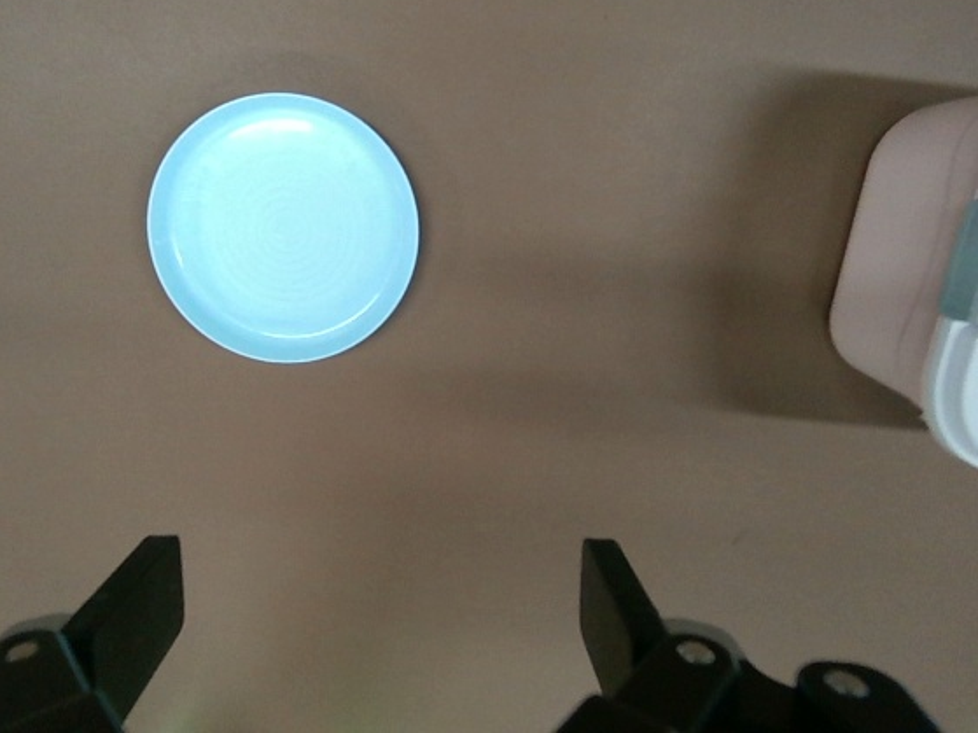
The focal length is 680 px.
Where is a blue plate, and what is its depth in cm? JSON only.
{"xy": [284, 224], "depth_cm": 47.6}
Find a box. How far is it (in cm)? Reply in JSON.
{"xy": [908, 294], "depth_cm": 41.3}
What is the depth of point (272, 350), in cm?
48.9
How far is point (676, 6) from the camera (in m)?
0.457
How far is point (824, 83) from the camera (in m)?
0.472
